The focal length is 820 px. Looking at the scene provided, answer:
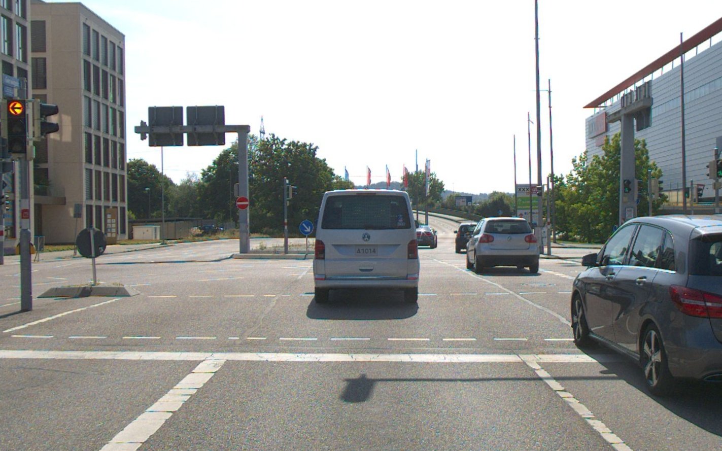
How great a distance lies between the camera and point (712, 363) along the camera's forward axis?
243 inches

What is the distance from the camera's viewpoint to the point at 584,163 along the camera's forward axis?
73.9 meters

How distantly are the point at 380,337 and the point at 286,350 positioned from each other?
145 cm

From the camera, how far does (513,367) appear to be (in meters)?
8.37

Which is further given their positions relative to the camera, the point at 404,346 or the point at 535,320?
the point at 535,320

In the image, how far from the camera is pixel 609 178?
196 ft

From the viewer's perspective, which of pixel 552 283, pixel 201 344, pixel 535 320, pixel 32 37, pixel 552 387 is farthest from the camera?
pixel 32 37

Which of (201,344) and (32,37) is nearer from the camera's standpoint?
(201,344)

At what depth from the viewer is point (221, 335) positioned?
421 inches

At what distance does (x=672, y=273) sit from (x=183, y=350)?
5441mm

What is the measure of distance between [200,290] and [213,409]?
11.2 metres

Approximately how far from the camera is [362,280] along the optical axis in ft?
44.2

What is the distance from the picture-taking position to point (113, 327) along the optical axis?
11238 mm

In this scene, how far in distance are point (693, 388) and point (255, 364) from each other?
14.6ft

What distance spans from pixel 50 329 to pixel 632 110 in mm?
27123

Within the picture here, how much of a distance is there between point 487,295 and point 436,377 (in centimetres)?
804

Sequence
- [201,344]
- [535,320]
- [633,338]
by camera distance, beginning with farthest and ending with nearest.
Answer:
[535,320], [201,344], [633,338]

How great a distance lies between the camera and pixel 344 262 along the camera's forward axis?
13.5 metres

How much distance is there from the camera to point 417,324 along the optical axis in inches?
465

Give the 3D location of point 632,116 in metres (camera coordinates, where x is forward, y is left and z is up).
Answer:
(34.07, -11.48, 4.39)

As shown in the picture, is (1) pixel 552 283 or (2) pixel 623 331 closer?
(2) pixel 623 331

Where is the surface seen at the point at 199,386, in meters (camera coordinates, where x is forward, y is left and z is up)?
(7.49, 1.45, -1.39)

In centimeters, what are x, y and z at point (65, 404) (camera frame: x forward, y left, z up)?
(684, 241, -140)
